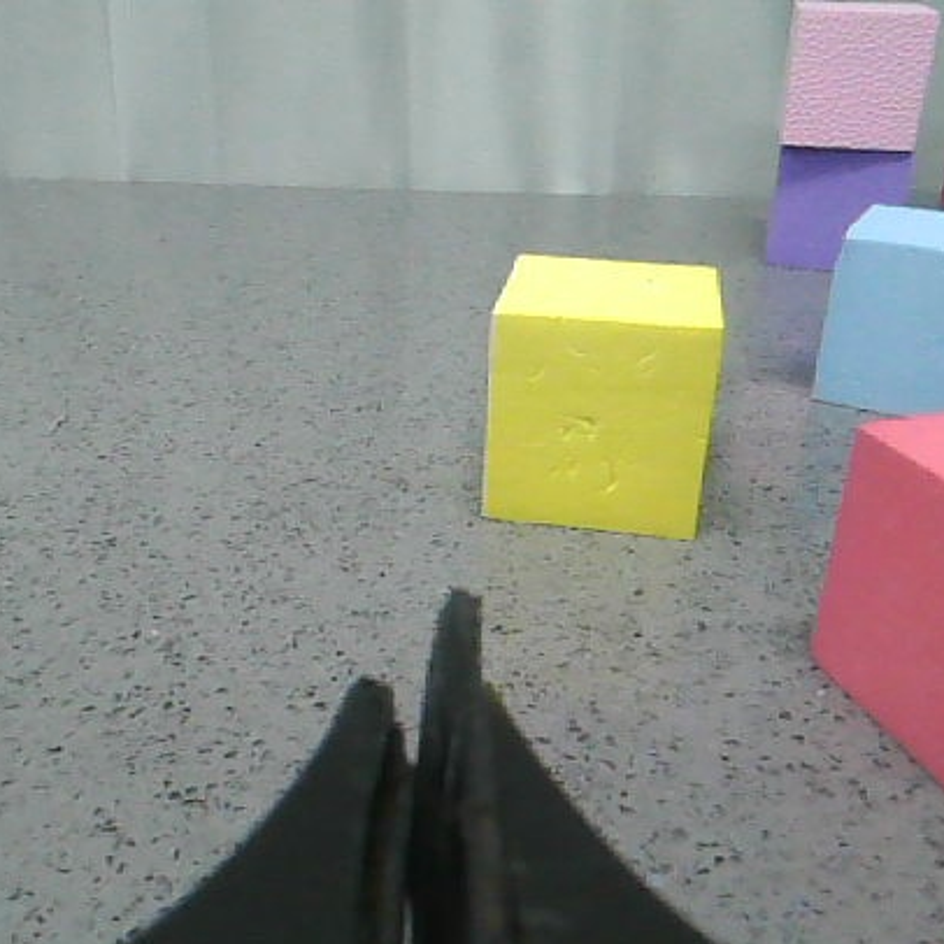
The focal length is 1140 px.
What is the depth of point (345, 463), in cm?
36.0
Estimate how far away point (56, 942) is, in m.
0.19
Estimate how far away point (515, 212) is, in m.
0.68
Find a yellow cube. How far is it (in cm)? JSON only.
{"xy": [605, 347], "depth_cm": 29.8}
